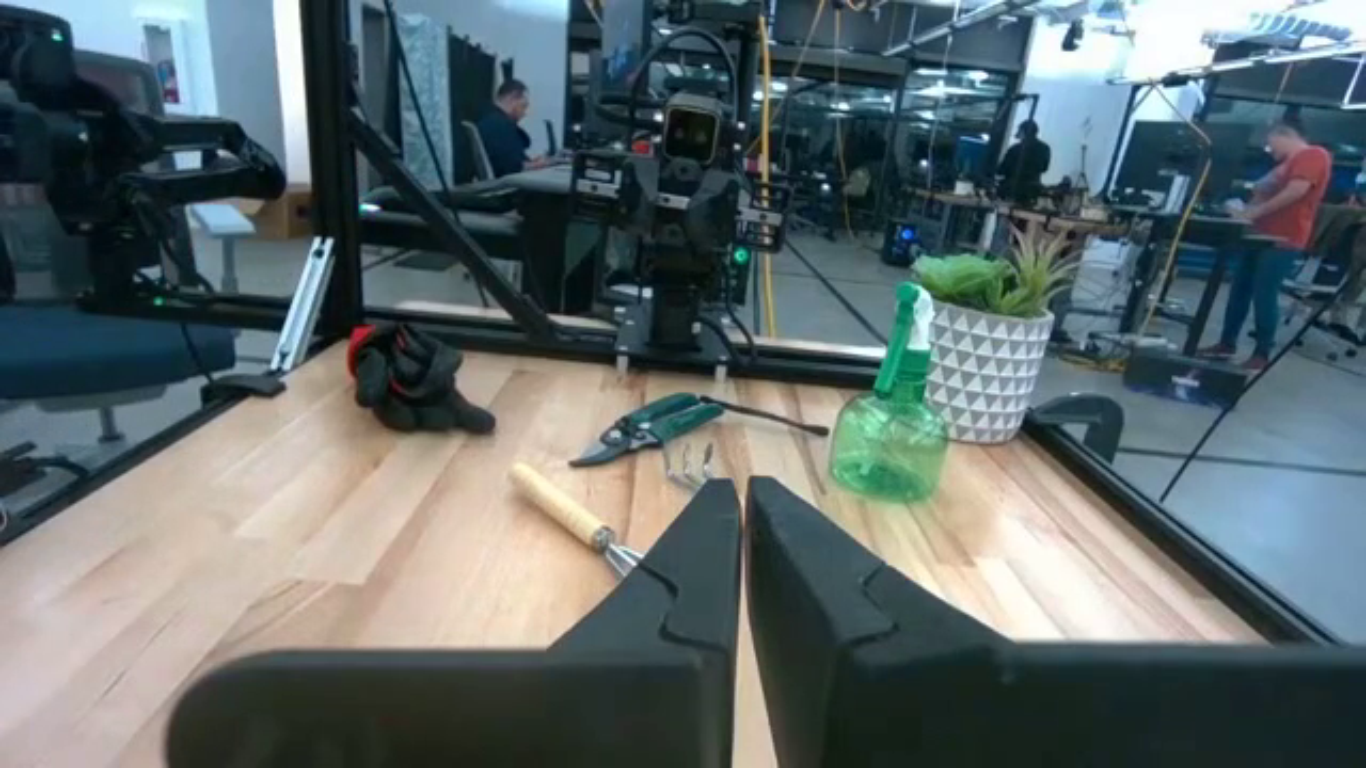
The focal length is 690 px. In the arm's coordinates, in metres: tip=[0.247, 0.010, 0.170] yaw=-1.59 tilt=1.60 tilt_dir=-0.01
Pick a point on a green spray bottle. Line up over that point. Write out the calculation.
Green spray bottle: at (888, 446)
Going straight down, the gripper lands: below the picture
Gap right in the picture ≈ 0.159 m
Gap up in the picture ≈ 0.370 m
Picture right, in the arm's axes = (cos(yaw), sin(yaw)) = (cos(-1.59), sin(-1.59)) = (-0.019, -1.000)
Picture up, in the arm's axes = (-sin(yaw), cos(yaw)) = (1.000, -0.019)
Move = gap right × picture right + gap up × picture up = 0.159 × (-0.019, -1.000) + 0.370 × (1.000, -0.019) = (0.367, -0.166) m
New position = tip + move = (0.247, 0.010) + (0.367, -0.166) = (0.614, -0.156) m
Length of the move = √(0.367² + (-0.166)²) = 0.403 m
Lined up to begin with (within 0.02 m)? 0.403 ≥ 0.02, so no
